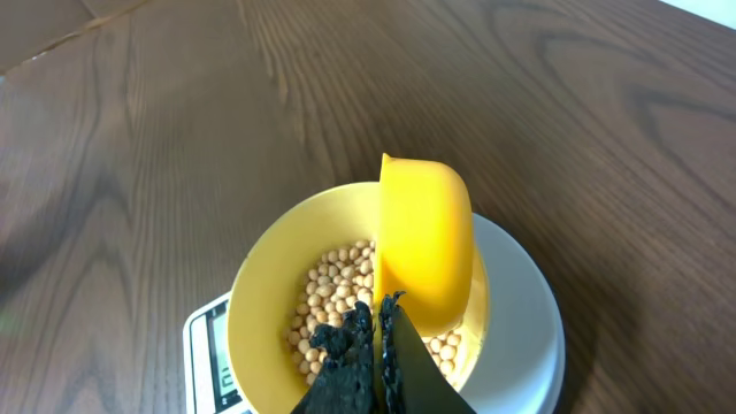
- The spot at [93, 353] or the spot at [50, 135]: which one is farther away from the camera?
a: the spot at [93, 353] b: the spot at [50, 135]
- b: the spot at [50, 135]
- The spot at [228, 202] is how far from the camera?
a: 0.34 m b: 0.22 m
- a: 0.34 m
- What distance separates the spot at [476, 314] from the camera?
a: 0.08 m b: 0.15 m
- b: 0.15 m
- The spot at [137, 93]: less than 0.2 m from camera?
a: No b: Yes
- a: No
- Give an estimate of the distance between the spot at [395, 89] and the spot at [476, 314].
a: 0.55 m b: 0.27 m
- b: 0.27 m
